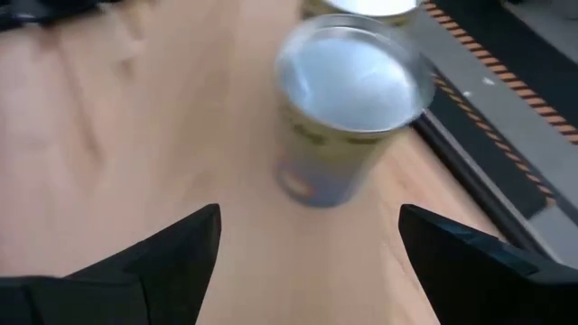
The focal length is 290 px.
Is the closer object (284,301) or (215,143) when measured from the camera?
(284,301)

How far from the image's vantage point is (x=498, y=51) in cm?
160.7

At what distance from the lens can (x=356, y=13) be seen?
150 millimetres

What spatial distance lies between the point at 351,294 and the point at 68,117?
0.41 meters

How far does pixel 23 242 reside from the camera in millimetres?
317

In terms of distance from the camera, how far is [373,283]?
0.600 ft

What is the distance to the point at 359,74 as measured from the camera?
0.439ft

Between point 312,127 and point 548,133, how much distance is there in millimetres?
1802

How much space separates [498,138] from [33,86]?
1.67m

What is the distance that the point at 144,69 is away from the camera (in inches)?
9.72

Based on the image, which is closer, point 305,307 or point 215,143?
point 305,307

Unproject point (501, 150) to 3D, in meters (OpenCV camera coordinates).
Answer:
(0.999, -0.068, 1.352)

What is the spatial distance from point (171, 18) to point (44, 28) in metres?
0.32

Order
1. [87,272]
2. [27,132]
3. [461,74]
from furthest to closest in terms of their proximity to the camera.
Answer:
[461,74]
[27,132]
[87,272]

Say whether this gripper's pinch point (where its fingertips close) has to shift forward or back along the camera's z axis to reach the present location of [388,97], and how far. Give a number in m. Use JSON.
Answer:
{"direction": "forward", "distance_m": 0.020}

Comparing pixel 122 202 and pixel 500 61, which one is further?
pixel 500 61

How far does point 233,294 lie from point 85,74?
0.41 m

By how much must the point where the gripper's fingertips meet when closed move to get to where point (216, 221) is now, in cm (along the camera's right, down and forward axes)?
(-3.5, 0.1, -0.9)

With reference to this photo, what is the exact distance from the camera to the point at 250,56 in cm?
26.1

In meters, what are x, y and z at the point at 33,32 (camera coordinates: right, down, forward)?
(-0.387, -0.202, 0.444)

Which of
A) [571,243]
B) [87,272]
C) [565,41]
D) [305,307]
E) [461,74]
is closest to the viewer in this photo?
[87,272]

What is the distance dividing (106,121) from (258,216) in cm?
30.7

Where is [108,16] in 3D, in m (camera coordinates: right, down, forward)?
(-0.287, -0.239, 0.468)

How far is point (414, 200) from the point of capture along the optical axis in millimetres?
364

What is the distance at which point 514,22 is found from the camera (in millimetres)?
1717

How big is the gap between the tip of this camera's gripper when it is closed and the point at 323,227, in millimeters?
91

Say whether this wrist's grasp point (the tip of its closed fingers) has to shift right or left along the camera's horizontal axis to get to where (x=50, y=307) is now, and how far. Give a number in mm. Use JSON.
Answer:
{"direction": "left", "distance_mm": 42}
